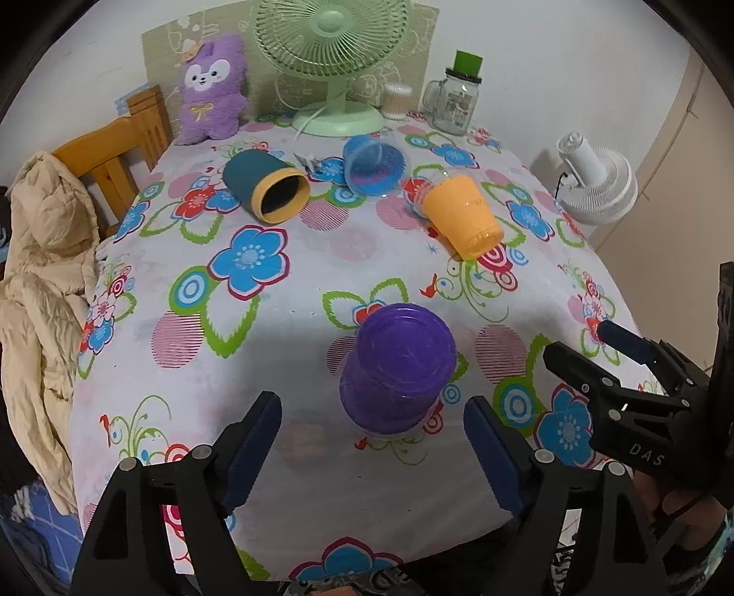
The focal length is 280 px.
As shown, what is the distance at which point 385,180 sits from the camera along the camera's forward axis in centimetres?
32.2

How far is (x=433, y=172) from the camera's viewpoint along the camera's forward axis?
1.206 feet

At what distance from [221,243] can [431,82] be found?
57.1 cm

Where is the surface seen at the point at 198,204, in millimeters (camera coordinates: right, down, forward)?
(-221, -148, 292)

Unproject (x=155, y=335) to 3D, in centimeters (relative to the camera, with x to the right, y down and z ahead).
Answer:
(-19.7, 1.4, 20.4)

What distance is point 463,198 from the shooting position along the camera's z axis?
24.4 cm

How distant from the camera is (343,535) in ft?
0.49

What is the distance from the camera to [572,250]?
0.33 m

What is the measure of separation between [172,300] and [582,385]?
0.33 meters

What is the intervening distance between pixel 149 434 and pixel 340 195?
12.50 inches

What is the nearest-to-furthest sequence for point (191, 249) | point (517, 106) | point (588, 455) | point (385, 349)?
1. point (385, 349)
2. point (588, 455)
3. point (191, 249)
4. point (517, 106)

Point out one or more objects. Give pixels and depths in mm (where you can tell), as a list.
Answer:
- purple plush toy (211,87)
- flowered tablecloth (193,367): 196 mm
- blue cup (374,165): 329 mm
- white fan (597,184)
- beige jacket (41,284)
- purple cup (395,372): 133 mm

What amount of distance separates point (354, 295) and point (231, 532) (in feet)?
0.72

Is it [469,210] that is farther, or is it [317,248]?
[317,248]

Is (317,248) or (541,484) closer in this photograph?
(541,484)

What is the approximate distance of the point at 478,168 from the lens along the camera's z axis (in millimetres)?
396

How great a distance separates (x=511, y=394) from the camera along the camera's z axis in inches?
8.40

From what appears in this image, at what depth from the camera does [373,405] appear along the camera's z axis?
14.8 centimetres
